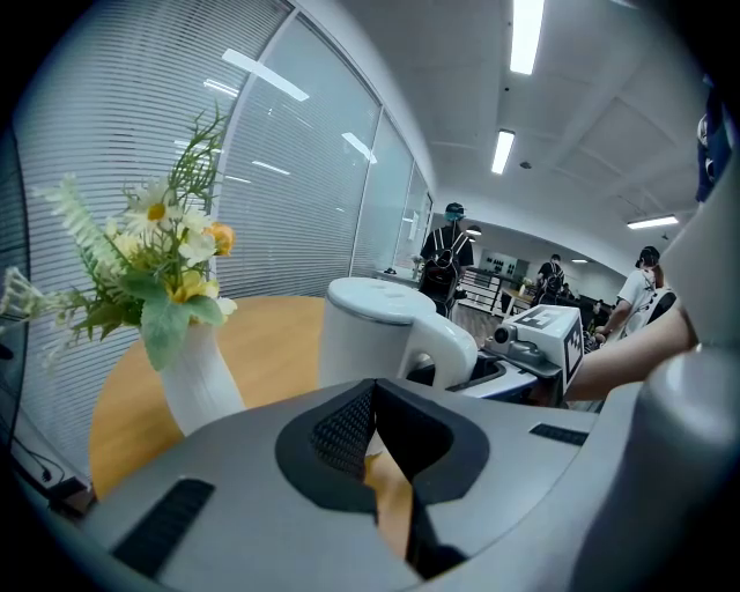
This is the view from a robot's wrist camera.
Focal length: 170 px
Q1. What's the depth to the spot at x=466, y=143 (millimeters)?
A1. Its depth is about 2183 mm.

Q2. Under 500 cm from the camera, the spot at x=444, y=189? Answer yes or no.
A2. Yes

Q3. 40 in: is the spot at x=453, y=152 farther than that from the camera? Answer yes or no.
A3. Yes

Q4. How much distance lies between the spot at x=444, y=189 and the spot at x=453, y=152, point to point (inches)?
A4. It's about 35.8 in.

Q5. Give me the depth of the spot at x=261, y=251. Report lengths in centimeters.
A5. It's 79.2 cm away.

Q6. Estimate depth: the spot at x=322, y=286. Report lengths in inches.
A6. 50.8 in from the camera.

